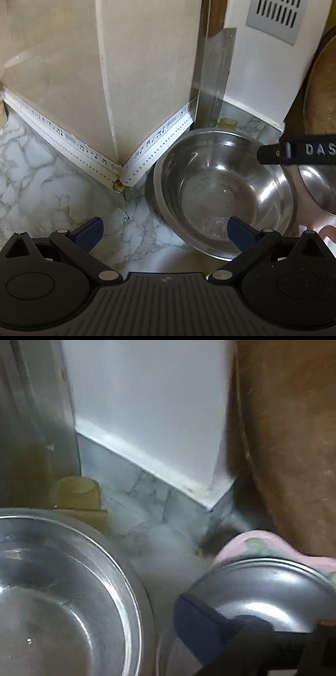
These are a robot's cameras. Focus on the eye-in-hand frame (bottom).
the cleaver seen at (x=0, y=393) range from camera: 8.5 inches
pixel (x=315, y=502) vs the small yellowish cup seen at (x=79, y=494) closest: pixel (x=315, y=502)
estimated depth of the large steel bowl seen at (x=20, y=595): 10.1 inches
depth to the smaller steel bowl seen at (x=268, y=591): 8.5 inches
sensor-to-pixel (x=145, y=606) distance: 8.2 inches
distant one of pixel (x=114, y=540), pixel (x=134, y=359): pixel (x=114, y=540)
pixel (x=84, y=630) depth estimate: 9.8 inches
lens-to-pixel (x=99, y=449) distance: 11.6 inches
